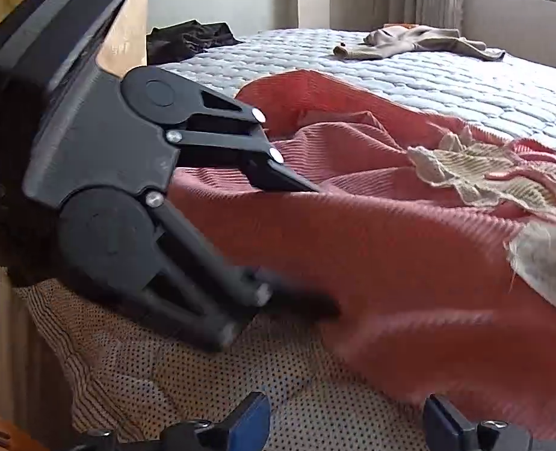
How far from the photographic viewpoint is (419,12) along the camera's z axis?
2.150m

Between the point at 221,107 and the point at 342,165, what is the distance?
163 mm

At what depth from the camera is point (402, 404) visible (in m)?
0.175

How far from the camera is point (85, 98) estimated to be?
0.177 meters

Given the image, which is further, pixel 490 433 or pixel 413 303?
pixel 413 303

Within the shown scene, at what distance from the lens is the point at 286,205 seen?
0.765ft

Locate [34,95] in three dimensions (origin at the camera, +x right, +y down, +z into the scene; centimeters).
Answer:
(-7.2, -4.0, 11.5)

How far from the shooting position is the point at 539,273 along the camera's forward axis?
6.82 inches

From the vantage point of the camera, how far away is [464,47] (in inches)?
43.12

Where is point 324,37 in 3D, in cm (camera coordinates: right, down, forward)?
(13.9, -66.3, 147.4)

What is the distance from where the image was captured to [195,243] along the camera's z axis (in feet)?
0.575

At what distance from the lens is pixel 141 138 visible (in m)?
0.186

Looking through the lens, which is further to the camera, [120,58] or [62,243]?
[120,58]

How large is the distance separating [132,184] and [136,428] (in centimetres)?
10.9

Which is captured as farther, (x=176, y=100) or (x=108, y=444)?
(x=176, y=100)

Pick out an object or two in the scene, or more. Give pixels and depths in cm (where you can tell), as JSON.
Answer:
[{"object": "cream lace collar", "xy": [538, 180]}, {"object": "beige garment", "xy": [417, 41], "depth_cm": 115.2}, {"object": "pink ribbed garment", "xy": [429, 300], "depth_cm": 19.1}]

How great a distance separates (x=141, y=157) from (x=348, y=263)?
0.108 meters

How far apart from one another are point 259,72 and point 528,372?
2.962 feet
